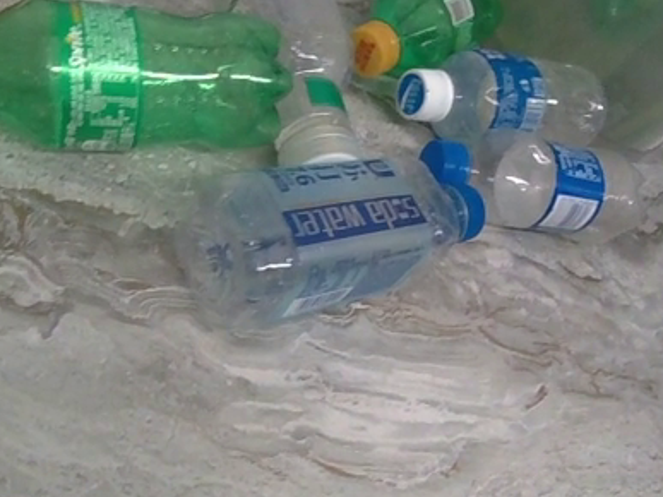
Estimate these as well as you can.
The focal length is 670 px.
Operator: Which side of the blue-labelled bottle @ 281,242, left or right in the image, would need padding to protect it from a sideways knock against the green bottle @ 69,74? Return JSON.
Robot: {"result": "left"}
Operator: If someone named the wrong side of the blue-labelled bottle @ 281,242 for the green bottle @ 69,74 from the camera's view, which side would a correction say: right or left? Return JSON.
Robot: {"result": "left"}
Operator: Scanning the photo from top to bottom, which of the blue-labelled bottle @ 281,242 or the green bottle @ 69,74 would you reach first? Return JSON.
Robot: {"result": "the green bottle"}
